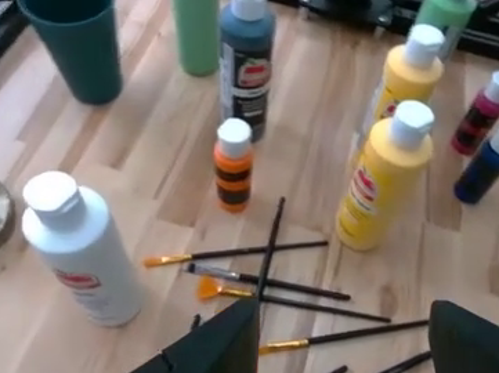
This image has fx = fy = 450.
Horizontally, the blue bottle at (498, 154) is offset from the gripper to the right.
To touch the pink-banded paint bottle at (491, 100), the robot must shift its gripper 182mm to the right, 44mm up and 394mm forward.
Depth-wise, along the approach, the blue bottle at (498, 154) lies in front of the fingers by 341mm.
